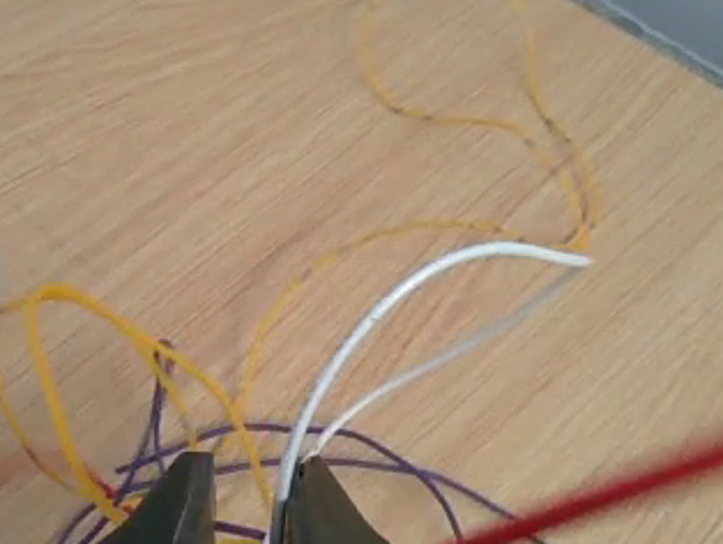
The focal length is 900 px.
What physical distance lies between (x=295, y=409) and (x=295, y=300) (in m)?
0.041

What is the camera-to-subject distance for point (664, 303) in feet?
1.073

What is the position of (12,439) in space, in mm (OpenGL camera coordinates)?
(-97, -46, -238)

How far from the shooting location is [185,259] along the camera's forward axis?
0.293 metres

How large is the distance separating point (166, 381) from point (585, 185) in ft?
0.597

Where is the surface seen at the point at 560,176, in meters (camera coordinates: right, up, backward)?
(0.074, 0.035, -0.359)

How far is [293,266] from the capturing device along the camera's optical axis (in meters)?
0.302

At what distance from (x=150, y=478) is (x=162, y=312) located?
5.8 centimetres

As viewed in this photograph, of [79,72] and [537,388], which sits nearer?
[537,388]

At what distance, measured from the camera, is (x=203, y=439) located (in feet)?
0.828

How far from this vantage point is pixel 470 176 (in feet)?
1.143

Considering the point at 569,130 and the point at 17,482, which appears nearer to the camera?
the point at 17,482

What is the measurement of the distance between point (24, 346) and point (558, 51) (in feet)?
0.866

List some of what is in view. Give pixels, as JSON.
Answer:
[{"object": "wires", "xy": [224, 395]}]

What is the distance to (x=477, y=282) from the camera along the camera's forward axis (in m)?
0.315

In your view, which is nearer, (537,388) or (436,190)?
(537,388)

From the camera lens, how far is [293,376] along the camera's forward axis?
273 millimetres

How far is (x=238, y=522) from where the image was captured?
9.40 inches
